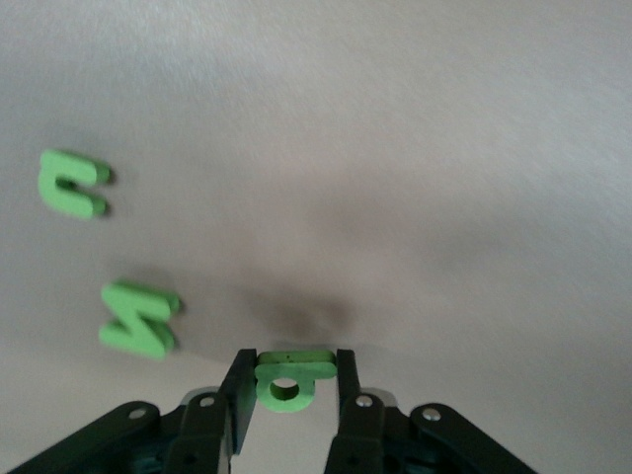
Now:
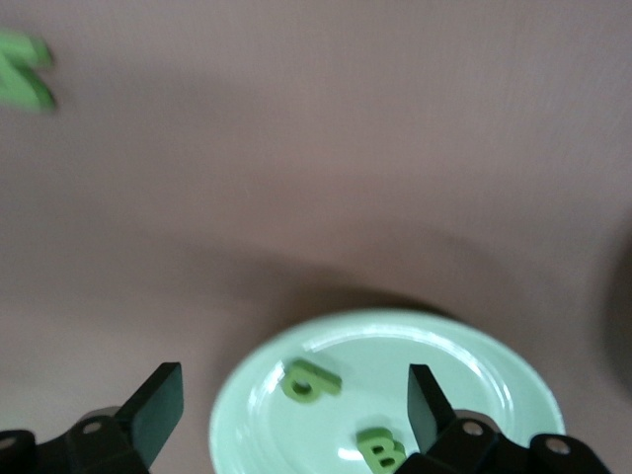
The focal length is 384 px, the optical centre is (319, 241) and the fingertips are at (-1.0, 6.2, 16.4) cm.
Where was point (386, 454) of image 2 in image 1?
out of view
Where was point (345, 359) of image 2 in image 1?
out of view
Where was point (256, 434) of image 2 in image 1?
out of view
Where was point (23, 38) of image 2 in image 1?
[161, 300]
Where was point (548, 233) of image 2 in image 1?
out of view
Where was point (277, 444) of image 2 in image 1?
out of view
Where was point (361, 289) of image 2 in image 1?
out of view
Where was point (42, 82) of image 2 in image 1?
[168, 328]
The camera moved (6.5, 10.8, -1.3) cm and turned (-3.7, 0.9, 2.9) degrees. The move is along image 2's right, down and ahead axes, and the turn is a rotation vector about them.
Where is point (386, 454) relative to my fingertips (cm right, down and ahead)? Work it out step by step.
In image 1: out of view, so can't triangulate
Depth ≈ 23.5 cm
Right of the camera ≈ 4.2 cm
Down from the camera ≈ 13.2 cm
Offset = (right, down, depth) − fingertips = (4.2, 13.2, 23.5) − (-1.0, 6.2, 16.4) = (5.2, 7.0, 7.1) cm
Between the fingers? no
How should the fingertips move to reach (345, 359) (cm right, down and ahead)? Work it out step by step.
In image 1: out of view, so can't triangulate
Depth ≈ 22.2 cm
Right of the camera = (x − centre x) × depth ÷ focal length = (345 − 319) × 22.2 ÷ 384 = 1.5 cm
Down from the camera = (y − centre y) × depth ÷ focal length = (359 − 241) × 22.2 ÷ 384 = 6.8 cm
Offset = (right, down, depth) − fingertips = (1.5, 6.8, 22.2) − (-1.0, 6.2, 16.4) = (2.5, 0.6, 5.8) cm
Between the fingers? no
